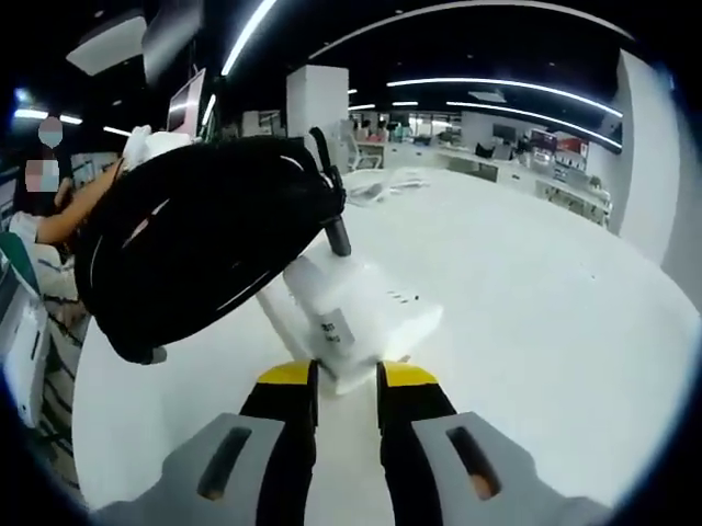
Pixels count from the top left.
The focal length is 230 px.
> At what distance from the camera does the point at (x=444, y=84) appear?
Roughly 3.3 m from the viewpoint.
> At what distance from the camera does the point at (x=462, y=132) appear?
Roughly 3.6 m from the viewpoint.
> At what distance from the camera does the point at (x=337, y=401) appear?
Roughly 0.1 m from the viewpoint.
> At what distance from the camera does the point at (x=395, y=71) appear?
Roughly 3.5 m from the viewpoint.
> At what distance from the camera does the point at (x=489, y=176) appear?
Roughly 2.0 m from the viewpoint.
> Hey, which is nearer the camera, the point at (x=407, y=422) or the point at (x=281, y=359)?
The point at (x=407, y=422) is the nearer one.
